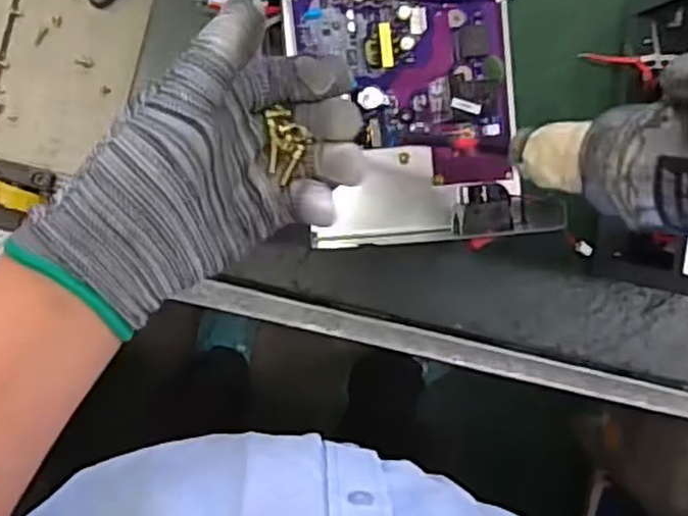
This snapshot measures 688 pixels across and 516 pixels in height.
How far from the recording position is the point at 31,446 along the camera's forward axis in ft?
1.061

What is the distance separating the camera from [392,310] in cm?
61.7

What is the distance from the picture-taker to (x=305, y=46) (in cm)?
45.1

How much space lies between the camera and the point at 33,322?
1.024 feet

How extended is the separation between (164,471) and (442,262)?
31.0 centimetres

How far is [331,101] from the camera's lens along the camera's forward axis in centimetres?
36.7

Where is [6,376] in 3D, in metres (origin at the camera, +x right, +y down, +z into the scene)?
(-0.139, 0.048, 0.309)

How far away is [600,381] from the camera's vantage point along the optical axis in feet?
2.124

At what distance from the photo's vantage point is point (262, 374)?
1.383 m

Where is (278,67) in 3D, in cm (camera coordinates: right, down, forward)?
(-3.4, -9.7, 37.1)

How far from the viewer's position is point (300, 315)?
0.616 metres

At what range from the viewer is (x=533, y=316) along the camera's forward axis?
2.105 ft

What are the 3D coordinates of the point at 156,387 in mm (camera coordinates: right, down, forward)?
(-251, 168, 1003)
